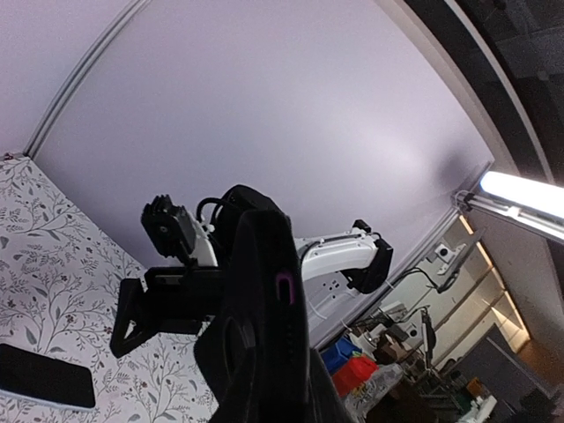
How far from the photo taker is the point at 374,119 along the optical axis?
0.74m

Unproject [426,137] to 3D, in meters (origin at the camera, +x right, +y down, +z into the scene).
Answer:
(0.414, -0.197, 0.766)

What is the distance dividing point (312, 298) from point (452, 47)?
2458 mm

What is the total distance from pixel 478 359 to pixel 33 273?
4.00 metres

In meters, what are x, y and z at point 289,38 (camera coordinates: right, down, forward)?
(0.024, -0.419, 0.665)

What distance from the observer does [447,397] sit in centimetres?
252.6

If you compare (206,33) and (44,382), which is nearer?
(44,382)

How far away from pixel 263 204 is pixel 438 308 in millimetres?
5098

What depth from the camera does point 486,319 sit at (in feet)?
14.96

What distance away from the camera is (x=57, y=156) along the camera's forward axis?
649 millimetres

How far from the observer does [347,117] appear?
729 millimetres

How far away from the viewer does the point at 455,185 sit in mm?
811

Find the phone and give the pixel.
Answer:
(264,326)

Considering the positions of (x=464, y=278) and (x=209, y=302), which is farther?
(x=464, y=278)

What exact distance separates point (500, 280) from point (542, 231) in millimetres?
5488

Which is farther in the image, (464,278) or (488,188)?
(464,278)

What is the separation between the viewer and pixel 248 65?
2.199 feet

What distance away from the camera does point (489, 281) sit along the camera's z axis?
4475 millimetres
